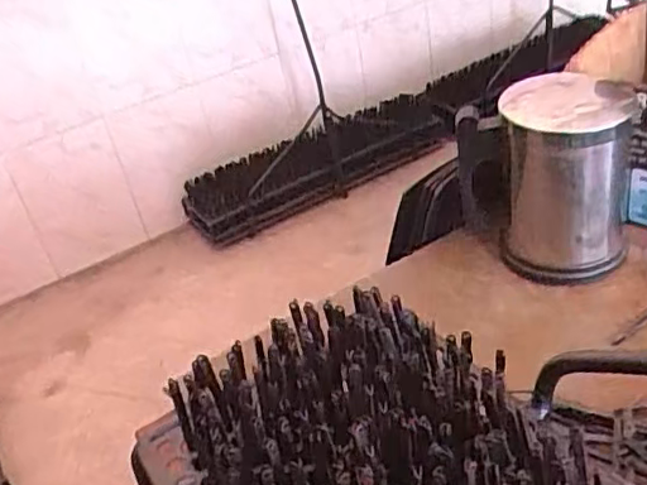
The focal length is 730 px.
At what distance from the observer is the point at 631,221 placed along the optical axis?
50.3cm

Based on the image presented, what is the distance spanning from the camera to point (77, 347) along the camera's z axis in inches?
55.23

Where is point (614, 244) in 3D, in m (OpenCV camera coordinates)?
(0.188, 0.001, 0.466)

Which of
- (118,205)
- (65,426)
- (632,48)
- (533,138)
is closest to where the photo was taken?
(533,138)

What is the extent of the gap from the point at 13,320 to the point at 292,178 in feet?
2.03

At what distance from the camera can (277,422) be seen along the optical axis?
263 mm

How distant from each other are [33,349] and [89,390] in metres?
0.17

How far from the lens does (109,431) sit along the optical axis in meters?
1.22

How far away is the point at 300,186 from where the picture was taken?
1573 mm

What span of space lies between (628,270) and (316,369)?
0.912 feet

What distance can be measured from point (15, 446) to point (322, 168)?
77.2 cm

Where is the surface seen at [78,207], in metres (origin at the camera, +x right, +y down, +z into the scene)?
(-0.495, -0.070, 1.503)

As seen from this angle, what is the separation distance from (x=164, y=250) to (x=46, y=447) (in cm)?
53.5

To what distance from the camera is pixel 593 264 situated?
47.2 cm

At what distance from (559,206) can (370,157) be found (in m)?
1.20

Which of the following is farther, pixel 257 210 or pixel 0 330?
pixel 257 210

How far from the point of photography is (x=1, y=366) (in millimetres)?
1370

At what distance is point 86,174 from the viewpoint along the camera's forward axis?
1499 millimetres

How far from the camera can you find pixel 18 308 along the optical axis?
1.43m

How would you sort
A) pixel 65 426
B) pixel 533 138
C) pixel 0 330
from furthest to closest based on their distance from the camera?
pixel 0 330
pixel 65 426
pixel 533 138

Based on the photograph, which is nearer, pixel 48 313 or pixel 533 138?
pixel 533 138

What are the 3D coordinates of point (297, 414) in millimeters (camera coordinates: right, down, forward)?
(-9, 62, 262)

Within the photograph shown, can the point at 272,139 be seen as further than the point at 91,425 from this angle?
Yes
